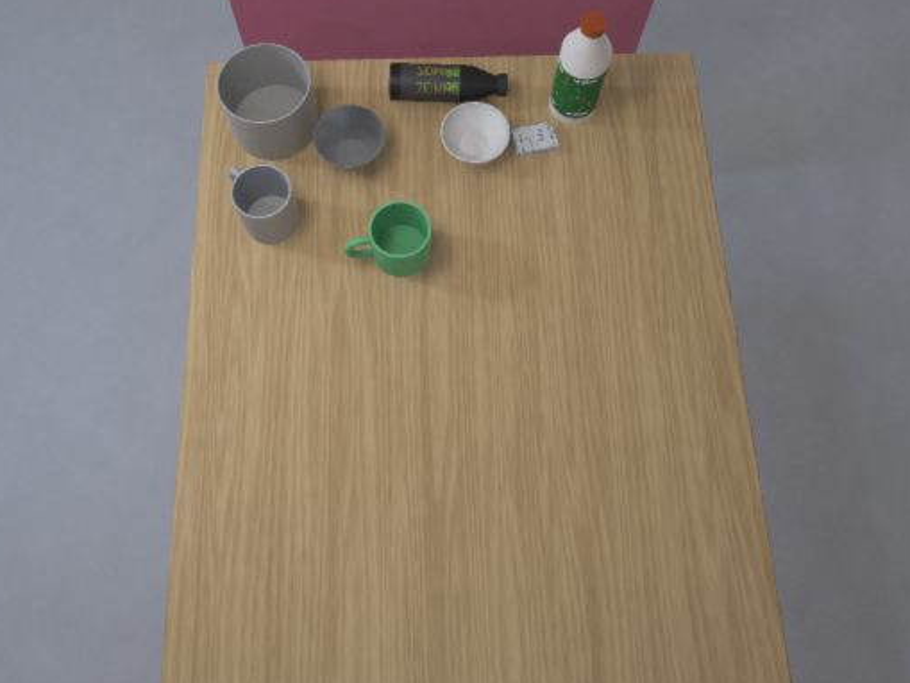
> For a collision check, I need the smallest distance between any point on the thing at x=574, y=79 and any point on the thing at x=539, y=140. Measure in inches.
Approximately 0.6 in.
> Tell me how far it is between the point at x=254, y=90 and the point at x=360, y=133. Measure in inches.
Approximately 6.4 in.
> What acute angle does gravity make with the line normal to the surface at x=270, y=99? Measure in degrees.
Approximately 0 deg.
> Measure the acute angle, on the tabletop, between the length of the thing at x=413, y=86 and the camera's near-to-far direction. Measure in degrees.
Approximately 87 deg.
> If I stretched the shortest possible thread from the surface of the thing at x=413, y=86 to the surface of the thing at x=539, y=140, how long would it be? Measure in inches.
Approximately 1.8 in.
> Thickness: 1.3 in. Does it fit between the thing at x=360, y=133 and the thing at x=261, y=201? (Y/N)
Y.
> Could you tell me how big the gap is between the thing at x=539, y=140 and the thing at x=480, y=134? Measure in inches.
Approximately 0.4 in.
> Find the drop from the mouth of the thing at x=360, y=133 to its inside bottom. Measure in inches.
Approximately 1.8 in.
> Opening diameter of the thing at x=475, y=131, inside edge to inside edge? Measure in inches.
Approximately 3.4 in.
